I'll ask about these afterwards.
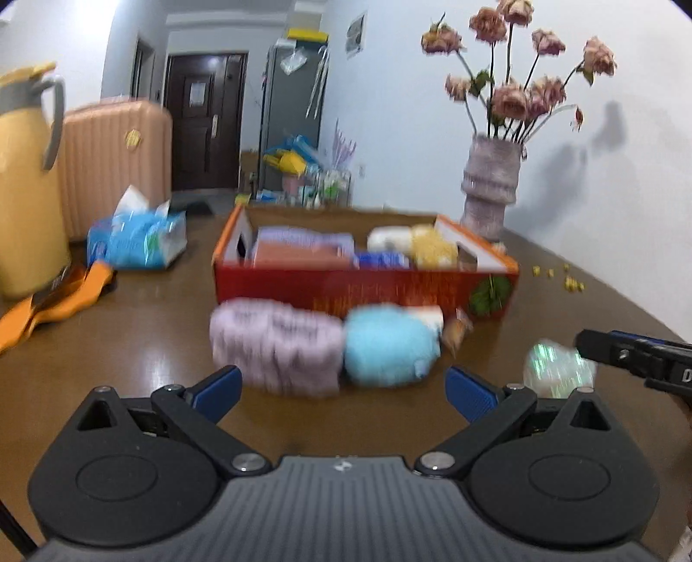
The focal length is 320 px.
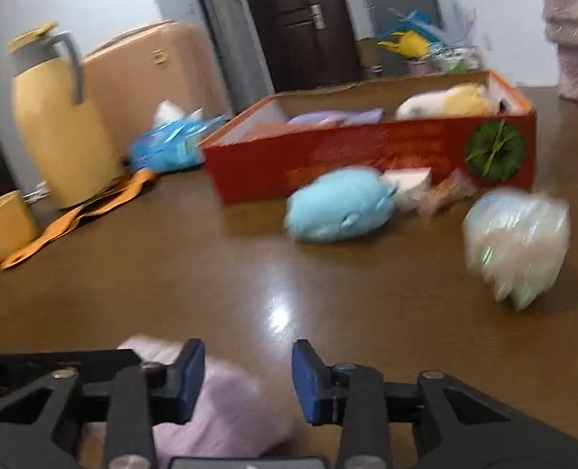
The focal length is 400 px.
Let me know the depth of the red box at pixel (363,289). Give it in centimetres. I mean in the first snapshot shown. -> About 30.1 centimeters
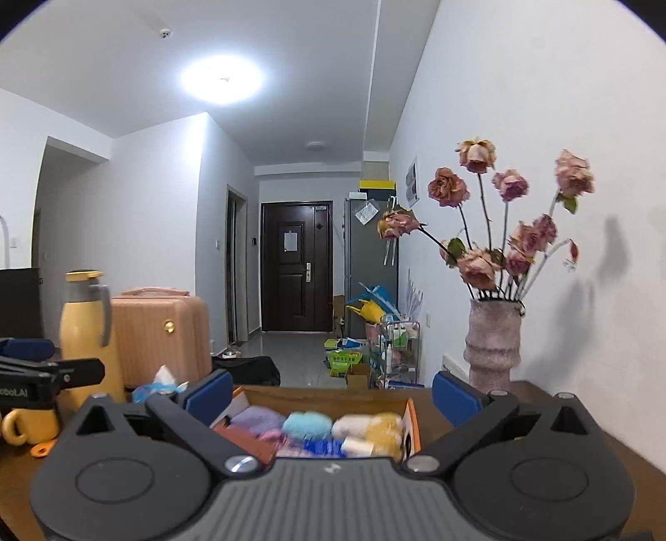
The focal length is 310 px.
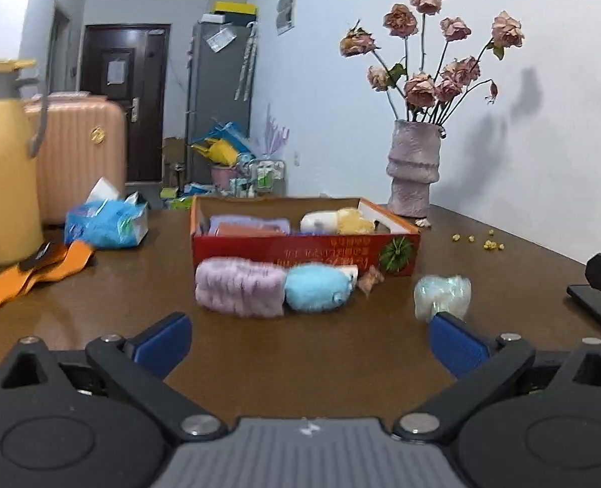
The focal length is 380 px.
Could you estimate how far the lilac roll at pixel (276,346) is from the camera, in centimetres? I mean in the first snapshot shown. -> About 20.4 centimeters
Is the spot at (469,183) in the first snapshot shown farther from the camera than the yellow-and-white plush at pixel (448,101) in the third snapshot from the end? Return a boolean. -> True
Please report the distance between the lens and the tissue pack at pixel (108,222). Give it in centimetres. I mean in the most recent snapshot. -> About 54.7 centimeters
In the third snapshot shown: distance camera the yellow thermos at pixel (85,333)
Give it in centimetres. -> About 47.1 centimeters
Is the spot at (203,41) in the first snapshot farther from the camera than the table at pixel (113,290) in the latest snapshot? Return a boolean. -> True
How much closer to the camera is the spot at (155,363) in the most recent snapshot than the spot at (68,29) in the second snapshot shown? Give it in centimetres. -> 247.6 centimeters
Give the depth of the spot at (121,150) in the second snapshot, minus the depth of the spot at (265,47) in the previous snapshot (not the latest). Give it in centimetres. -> -96.4 centimeters
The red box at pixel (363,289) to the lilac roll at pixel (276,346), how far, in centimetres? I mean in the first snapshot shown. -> About 12.0 centimeters
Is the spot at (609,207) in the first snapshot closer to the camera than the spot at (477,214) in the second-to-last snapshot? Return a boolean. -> True
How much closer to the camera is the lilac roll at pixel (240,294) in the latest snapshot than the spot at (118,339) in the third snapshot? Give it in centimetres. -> 22.4 centimeters
